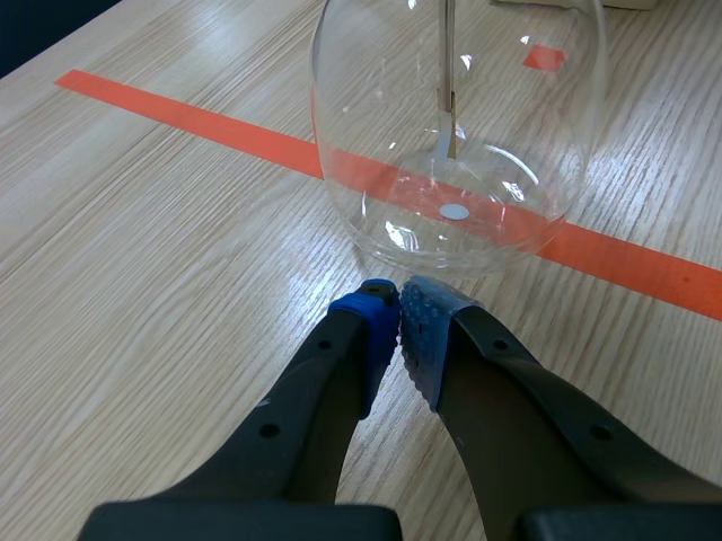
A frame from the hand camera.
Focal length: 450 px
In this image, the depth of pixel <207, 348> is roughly 17.2cm.
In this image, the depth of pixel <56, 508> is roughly 14.7cm.
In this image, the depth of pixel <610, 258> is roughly 16.1cm.
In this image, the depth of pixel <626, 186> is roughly 17.8cm.
